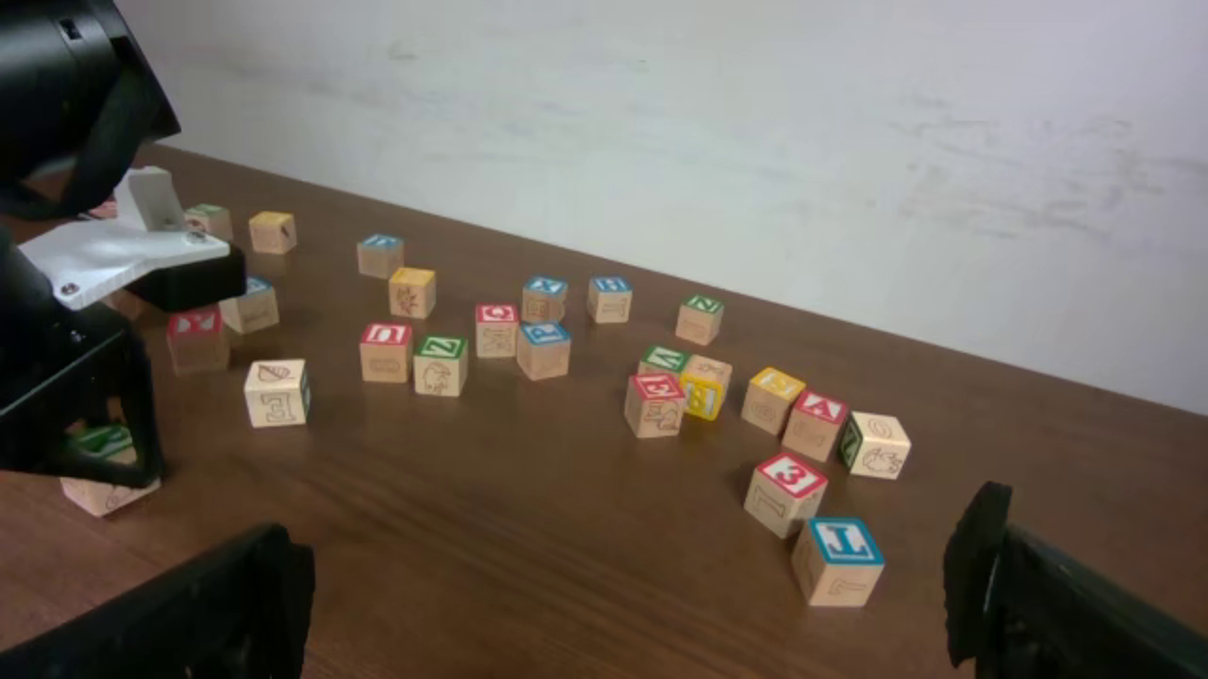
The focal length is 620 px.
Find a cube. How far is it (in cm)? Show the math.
Pixel: (837, 555)
Endpoints: (791, 563), (884, 563)
Apparent span = 884 - 791 = 93 px
True span ≈ 4.5 cm
Depth = focal length · true span / apparent span = 620 · 4.5 / 93 = 30.0 cm
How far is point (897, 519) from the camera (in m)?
0.36
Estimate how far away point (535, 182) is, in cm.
66.7
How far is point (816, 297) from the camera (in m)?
0.60
